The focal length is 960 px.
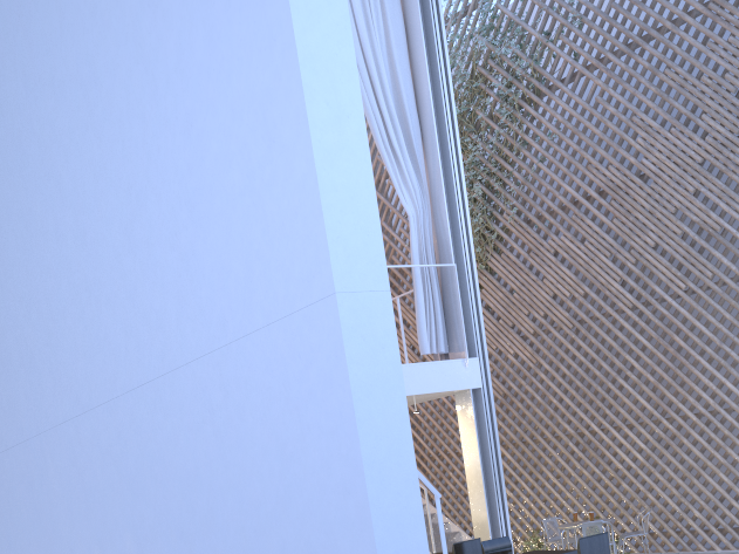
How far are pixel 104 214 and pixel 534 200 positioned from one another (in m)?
3.92

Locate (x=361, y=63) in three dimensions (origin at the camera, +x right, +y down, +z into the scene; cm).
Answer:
(-3, -101, 575)

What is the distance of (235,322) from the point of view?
3.55 metres

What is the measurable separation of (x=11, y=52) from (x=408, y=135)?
198 centimetres

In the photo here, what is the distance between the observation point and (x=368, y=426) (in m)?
2.93

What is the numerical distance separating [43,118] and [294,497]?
2.58 meters

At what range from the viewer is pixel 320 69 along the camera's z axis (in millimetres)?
3126

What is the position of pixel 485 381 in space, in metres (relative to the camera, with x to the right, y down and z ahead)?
(0.65, 0.55, 5.62)

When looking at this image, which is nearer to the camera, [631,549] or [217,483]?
[217,483]

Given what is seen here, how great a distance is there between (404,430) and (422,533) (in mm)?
318

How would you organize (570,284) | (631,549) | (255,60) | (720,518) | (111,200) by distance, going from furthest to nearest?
(570,284) > (631,549) > (720,518) > (111,200) > (255,60)

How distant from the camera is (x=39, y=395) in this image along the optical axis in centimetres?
580

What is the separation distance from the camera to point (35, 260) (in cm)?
550

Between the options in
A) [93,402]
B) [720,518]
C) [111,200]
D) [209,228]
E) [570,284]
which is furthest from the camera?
[570,284]

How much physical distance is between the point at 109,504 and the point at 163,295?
1.46m

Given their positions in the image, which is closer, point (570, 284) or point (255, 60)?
point (255, 60)

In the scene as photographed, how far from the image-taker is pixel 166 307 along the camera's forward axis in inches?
160

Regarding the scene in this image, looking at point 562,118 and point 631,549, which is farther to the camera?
point 562,118

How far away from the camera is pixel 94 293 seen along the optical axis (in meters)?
4.78

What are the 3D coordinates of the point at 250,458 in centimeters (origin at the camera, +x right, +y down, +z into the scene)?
(-44, 62, 354)

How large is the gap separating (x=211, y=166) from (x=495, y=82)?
4645 millimetres

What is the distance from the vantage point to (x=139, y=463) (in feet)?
14.8

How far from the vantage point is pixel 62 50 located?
4753mm
